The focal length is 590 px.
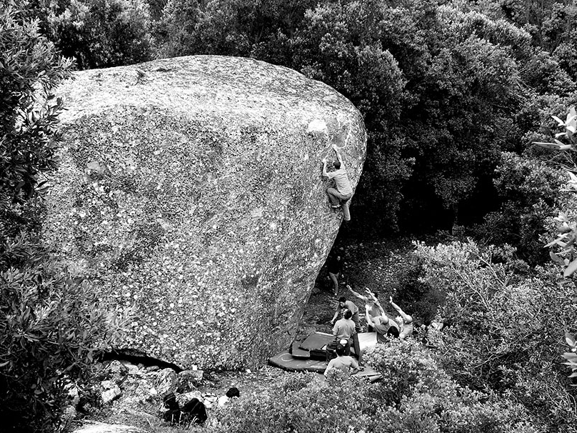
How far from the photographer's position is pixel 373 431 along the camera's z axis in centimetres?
904

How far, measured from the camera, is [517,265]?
18595 millimetres

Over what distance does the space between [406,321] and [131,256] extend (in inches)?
327

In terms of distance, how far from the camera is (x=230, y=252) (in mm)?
14586

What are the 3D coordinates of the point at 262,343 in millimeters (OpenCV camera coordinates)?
(-681, 3313, 15436)

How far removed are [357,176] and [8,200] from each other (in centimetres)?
1099

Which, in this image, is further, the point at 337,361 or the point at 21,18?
the point at 337,361

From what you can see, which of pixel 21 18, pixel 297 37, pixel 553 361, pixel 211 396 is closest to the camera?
pixel 21 18

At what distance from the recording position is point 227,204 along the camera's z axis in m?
14.7

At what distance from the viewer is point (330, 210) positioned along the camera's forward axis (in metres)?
16.5

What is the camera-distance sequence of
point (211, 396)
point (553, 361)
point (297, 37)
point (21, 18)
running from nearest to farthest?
point (21, 18) < point (553, 361) < point (211, 396) < point (297, 37)

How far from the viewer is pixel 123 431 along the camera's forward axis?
10.1m

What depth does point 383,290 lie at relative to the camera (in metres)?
21.9

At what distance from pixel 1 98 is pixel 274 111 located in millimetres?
8785

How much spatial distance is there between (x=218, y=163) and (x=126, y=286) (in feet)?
12.1

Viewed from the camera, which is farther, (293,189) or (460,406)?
(293,189)

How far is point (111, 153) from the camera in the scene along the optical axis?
13.9 meters

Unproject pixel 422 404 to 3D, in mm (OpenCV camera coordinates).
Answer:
(2054, 2875, 9019)

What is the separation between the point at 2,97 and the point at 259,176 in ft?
26.3

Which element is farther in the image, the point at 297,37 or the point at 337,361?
the point at 297,37

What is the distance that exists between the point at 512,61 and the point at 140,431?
20.2 metres

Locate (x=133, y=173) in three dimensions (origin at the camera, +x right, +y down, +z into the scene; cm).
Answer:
(-367, -100, 1402)

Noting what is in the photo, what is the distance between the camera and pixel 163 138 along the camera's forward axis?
14225mm
